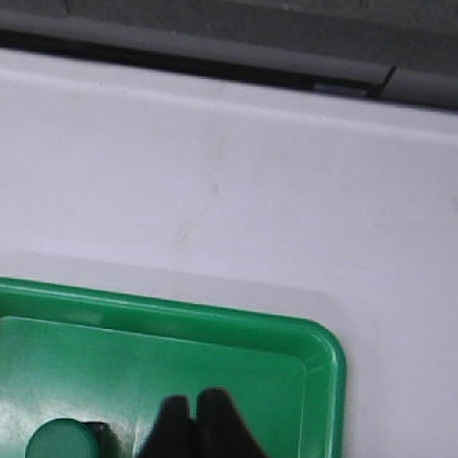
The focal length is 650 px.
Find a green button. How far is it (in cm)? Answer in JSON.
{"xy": [63, 452], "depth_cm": 33.3}
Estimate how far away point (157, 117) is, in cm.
47.4
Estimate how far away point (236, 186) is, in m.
0.462
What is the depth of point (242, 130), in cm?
47.4
